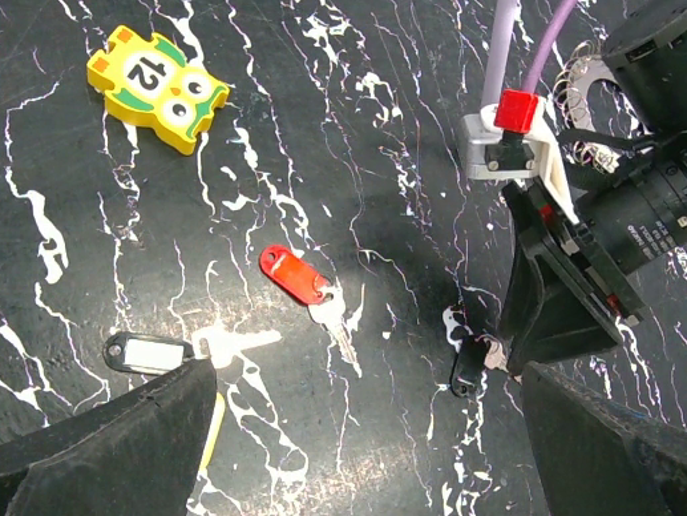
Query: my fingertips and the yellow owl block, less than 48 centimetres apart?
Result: yes
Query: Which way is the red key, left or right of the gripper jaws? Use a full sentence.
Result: The lateral correction needed for the red key is to the left.
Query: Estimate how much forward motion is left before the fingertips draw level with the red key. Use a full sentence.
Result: Counting only the direction the gripper points, the red key is ahead of the jaw tips by 15.4 centimetres.
